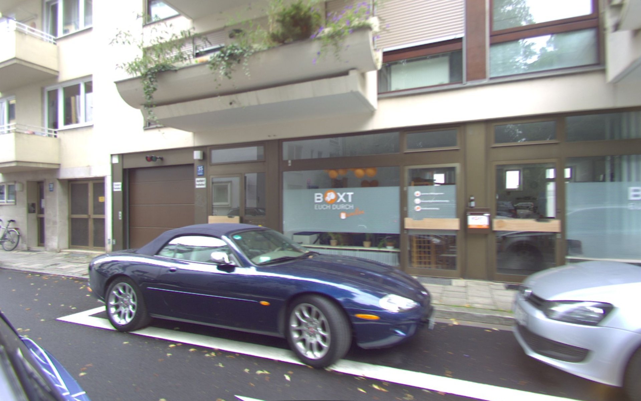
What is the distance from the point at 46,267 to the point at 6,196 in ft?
26.7

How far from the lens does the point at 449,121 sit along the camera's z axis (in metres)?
6.02

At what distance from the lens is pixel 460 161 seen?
6.03 metres

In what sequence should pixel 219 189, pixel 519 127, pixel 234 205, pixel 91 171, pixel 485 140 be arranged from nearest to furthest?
pixel 485 140
pixel 519 127
pixel 219 189
pixel 234 205
pixel 91 171

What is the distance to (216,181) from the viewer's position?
8.64 m

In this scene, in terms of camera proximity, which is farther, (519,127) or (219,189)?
(219,189)

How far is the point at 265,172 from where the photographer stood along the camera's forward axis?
302 inches

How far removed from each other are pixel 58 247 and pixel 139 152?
4.58m

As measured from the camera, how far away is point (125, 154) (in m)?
9.41

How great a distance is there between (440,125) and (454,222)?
1.76 m

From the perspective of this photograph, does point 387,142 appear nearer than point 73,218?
Yes

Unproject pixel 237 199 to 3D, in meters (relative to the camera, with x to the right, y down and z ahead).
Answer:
(-2.21, 0.00, 9.45)

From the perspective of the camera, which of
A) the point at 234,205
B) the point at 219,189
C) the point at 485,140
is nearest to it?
the point at 485,140

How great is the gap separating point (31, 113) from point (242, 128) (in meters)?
8.71

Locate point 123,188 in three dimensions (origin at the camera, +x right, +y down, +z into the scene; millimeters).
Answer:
(-5524, -302, 9566)

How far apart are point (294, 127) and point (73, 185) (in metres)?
8.33

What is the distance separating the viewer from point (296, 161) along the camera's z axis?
8.25 metres

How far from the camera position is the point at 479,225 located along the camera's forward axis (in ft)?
18.9

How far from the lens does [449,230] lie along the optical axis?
6187mm

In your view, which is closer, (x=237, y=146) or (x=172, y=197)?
(x=237, y=146)

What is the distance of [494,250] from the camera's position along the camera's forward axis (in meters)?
5.79

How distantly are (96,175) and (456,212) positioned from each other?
9.96 m

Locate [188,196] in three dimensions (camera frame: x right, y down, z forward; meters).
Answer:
(-3.36, -0.06, 8.82)
